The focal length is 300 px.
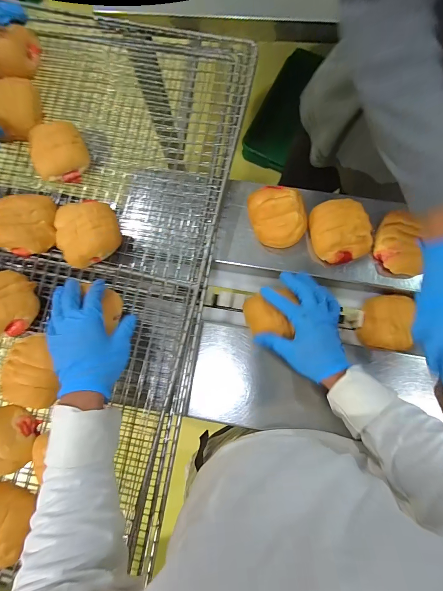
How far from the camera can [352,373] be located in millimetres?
383

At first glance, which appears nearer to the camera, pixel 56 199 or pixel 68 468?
pixel 68 468

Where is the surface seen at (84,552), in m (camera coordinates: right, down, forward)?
(-0.136, 0.256, 0.280)

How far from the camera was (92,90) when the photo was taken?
573mm

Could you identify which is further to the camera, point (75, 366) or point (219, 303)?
point (219, 303)

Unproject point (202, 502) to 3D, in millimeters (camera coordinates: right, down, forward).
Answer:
(-20, 218, 297)

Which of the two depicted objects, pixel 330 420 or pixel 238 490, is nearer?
pixel 238 490

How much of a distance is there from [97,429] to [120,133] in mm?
490

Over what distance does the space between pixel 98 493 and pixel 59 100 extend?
63.1 cm

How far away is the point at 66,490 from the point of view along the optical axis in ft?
0.967

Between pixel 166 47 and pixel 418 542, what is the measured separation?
0.756 m

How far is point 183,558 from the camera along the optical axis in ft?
0.741

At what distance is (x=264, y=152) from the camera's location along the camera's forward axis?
1509 mm

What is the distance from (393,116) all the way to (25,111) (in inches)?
21.17

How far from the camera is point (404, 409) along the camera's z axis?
0.357 metres

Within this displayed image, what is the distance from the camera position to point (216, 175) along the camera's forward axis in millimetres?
515

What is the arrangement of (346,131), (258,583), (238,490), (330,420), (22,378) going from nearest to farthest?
(258,583), (238,490), (22,378), (330,420), (346,131)

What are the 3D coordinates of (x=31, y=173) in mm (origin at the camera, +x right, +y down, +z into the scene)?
(-326, -206, 536)

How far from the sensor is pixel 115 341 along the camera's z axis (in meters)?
0.388

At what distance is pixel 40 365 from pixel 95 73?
1.715 ft

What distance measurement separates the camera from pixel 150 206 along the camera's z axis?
518 millimetres

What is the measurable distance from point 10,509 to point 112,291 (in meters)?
0.313

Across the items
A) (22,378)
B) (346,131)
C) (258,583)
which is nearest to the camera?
(258,583)
